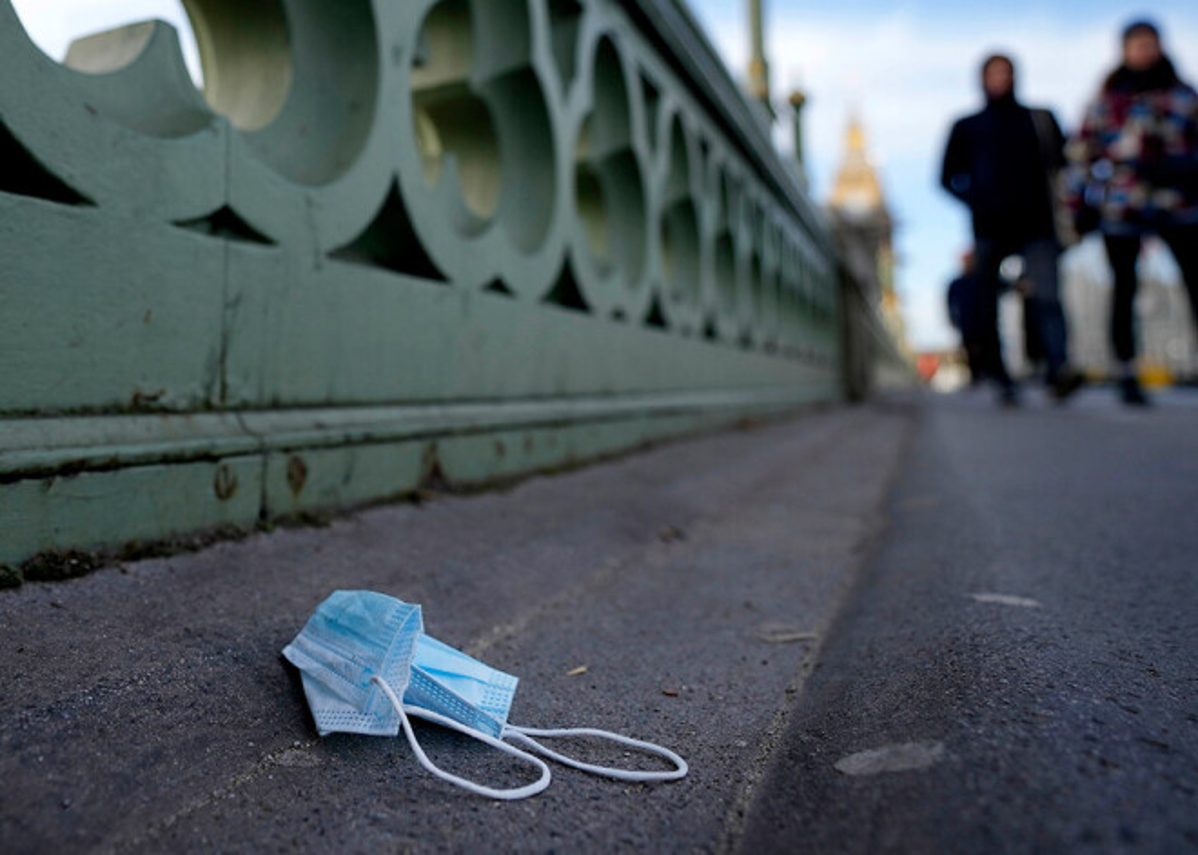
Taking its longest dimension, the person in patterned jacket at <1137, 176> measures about 1.76 m.
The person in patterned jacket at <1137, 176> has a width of 0.55 m.
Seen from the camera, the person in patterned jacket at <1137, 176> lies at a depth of 4.97 m.
